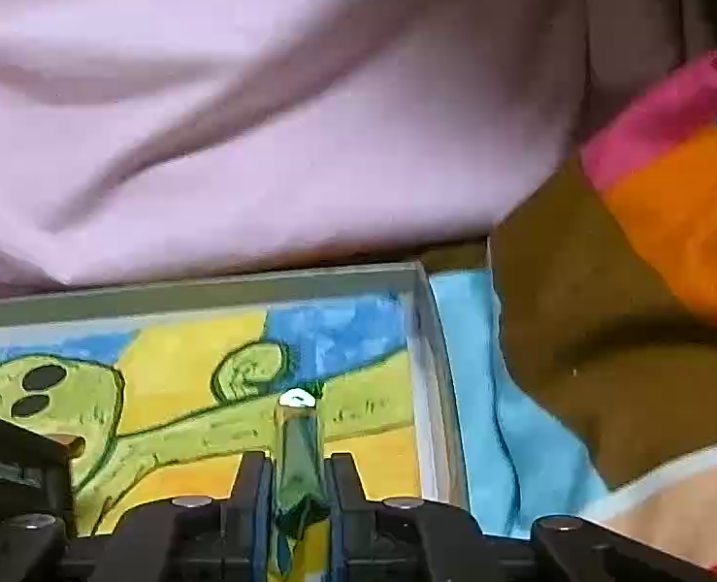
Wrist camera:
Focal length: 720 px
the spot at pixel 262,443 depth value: 27.3 centimeters
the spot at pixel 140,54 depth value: 40.1 centimeters
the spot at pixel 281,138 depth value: 42.3 centimeters
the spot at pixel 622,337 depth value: 24.0 centimeters
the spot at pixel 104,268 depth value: 39.3 centimeters
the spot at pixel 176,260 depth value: 39.6 centimeters
